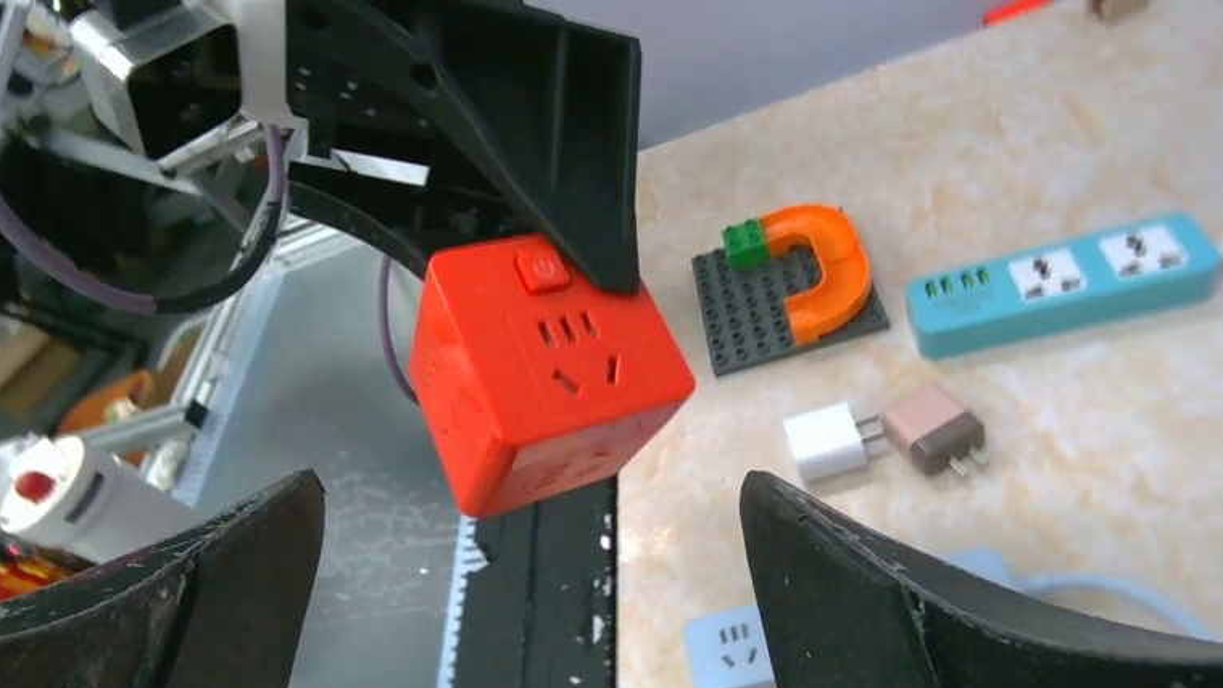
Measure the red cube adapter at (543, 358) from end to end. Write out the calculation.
Real size ≈ 7.6 cm
Endpoints: (500, 240), (590, 483)
Size in the image = √((590 − 500)² + (483 − 240)²) = 259 px
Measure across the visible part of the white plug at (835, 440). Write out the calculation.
Real size ≈ 4.2 cm
Endpoints: (826, 408), (845, 471)
Size in the image = √((845 − 826)² + (471 − 408)²) = 66 px
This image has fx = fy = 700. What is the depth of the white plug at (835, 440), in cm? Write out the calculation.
Distance = focal length × real size ÷ size in the image = 700 × 4.2 ÷ 66 = 44.5 cm
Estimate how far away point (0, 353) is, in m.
2.96
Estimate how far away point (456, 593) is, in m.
0.52
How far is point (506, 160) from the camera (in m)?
0.19
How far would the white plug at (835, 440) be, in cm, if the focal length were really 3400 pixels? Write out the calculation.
Distance = focal length × real size ÷ size in the image = 3400 × 4.2 ÷ 66 = 216.4 cm
